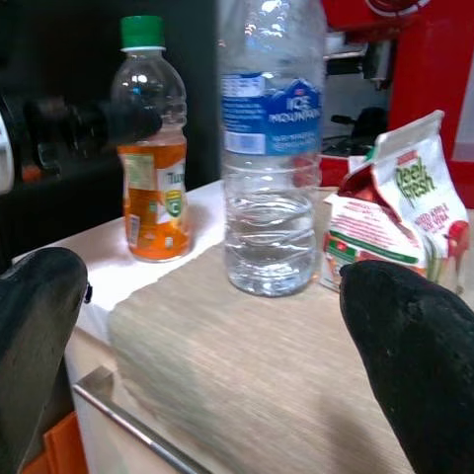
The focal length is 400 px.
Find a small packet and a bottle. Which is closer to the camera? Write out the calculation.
Small packet: pixel (399, 211), depth ≈ 22.5 cm
Bottle: pixel (272, 43), depth ≈ 20.0 cm
Depths: 20.0 < 22.5
Closer to the camera: bottle
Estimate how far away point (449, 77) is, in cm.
38.0
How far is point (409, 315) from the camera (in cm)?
7.2
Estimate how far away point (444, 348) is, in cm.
6.3
